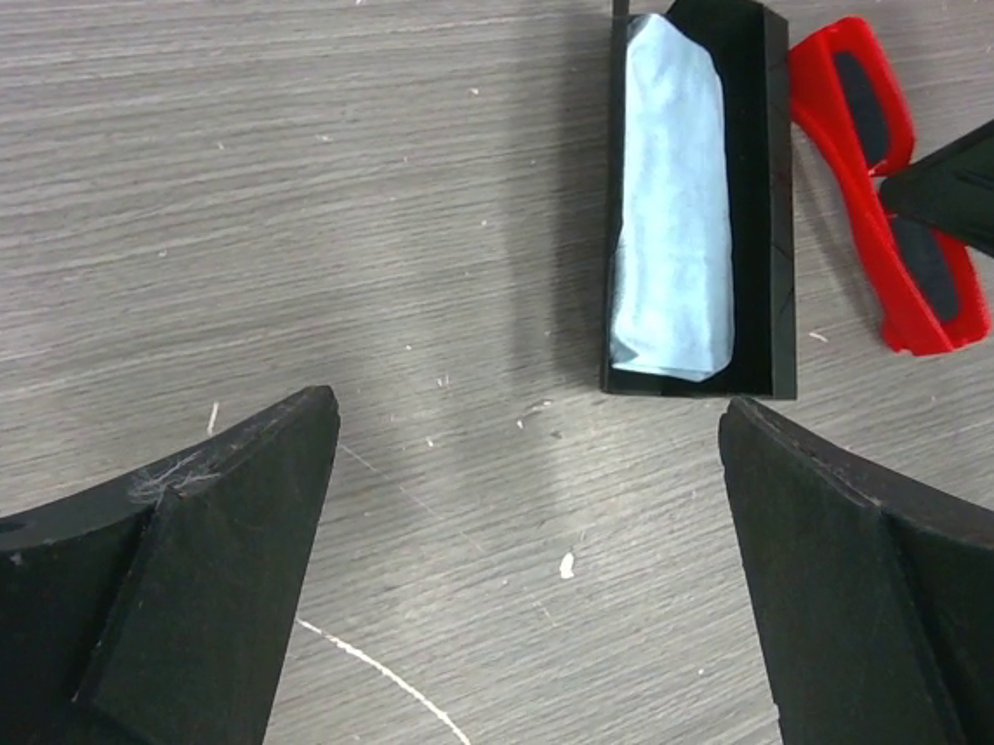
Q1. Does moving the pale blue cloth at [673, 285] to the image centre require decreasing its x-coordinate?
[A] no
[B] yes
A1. B

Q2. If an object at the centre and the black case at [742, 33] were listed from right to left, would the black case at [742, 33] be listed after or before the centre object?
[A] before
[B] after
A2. A

